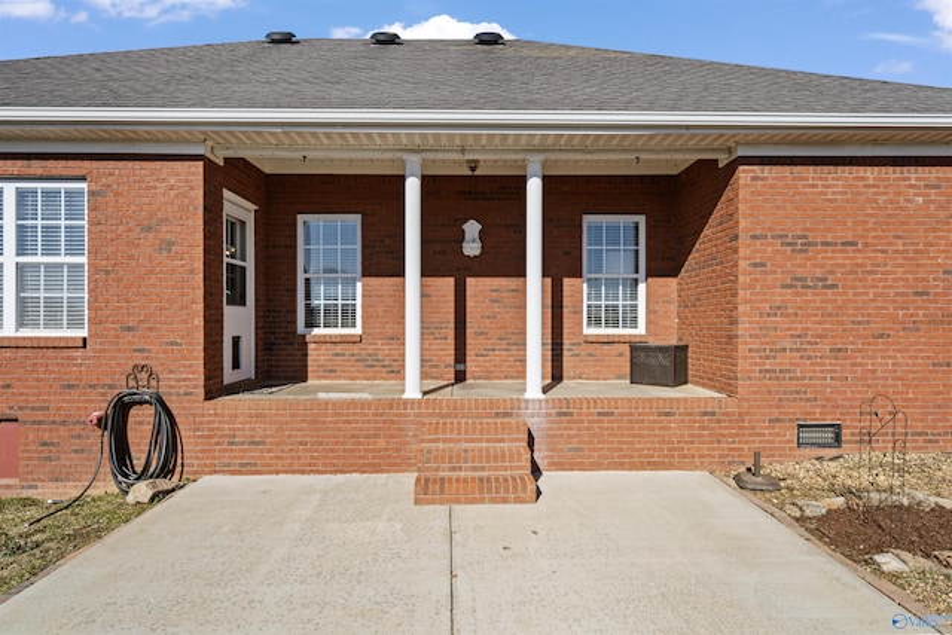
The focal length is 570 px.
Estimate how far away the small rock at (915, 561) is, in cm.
411.3
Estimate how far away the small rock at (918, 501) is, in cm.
525.0
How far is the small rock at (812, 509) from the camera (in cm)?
516.2
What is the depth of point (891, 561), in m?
4.105
